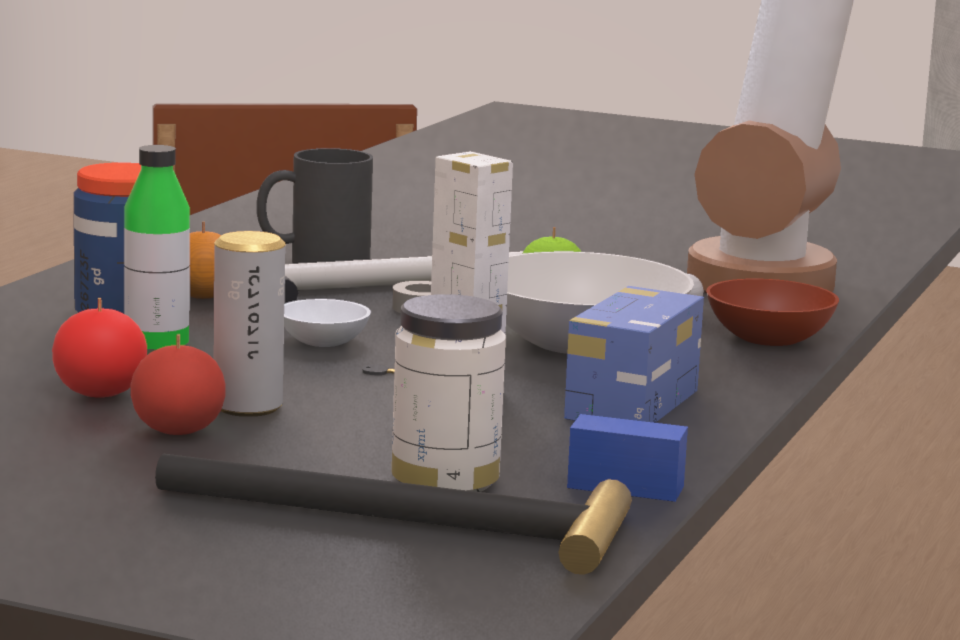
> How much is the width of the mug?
I'd put it at 0.11 meters.
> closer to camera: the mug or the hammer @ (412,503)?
The hammer is closer.
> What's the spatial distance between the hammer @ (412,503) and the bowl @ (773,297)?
Somewhere around 0.64 meters.
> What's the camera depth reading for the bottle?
About 1.81 meters.
